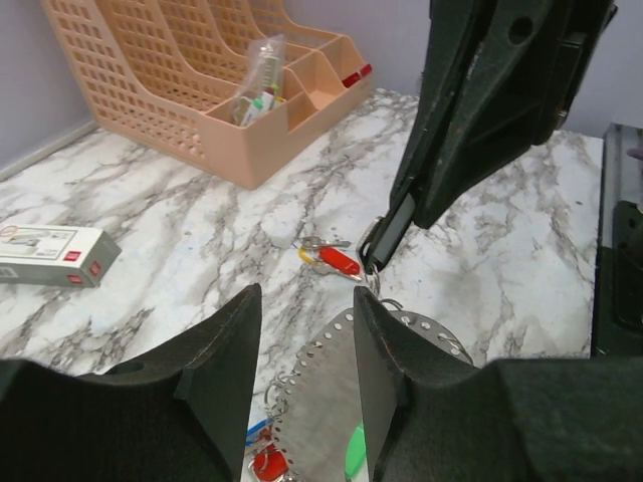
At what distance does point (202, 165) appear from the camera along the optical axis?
52.3 centimetres

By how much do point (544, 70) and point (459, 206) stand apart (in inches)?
12.82

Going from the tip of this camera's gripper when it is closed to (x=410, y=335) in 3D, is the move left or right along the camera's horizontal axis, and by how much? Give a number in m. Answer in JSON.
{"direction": "right", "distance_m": 0.028}

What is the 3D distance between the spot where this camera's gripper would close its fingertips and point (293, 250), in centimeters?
28.1

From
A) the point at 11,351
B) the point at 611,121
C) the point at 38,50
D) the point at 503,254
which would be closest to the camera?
the point at 11,351

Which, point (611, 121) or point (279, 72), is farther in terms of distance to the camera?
point (611, 121)

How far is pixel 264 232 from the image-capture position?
0.448 m

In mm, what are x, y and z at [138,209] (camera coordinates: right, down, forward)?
(-226, -44, 475)

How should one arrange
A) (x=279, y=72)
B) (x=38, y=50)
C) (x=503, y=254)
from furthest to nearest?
1. (x=38, y=50)
2. (x=279, y=72)
3. (x=503, y=254)

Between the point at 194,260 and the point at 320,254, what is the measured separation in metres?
0.135

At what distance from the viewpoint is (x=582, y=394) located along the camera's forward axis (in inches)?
1.26

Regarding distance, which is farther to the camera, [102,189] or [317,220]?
[102,189]

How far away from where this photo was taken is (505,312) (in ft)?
1.224

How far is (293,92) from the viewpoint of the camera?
0.559 metres

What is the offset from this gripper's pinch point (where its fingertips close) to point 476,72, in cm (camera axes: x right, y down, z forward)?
(6.6, -8.6, 0.3)

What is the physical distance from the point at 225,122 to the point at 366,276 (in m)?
0.262

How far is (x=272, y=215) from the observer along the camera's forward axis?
46.7cm

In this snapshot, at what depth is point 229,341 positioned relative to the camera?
0.307 ft

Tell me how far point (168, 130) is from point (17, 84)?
8.47 inches

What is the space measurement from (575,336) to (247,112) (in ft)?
1.324

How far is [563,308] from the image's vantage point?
0.376 m

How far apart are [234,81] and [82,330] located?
17.18 inches

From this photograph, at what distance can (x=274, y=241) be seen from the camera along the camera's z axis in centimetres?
43.8

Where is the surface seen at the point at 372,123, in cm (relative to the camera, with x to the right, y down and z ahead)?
(7.5, -19.4, 62.1)

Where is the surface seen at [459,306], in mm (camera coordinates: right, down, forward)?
(129, 58, 378)

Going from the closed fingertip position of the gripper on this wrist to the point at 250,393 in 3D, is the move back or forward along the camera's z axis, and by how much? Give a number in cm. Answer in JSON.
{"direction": "back", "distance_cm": 2.9}

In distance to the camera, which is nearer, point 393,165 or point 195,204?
point 195,204
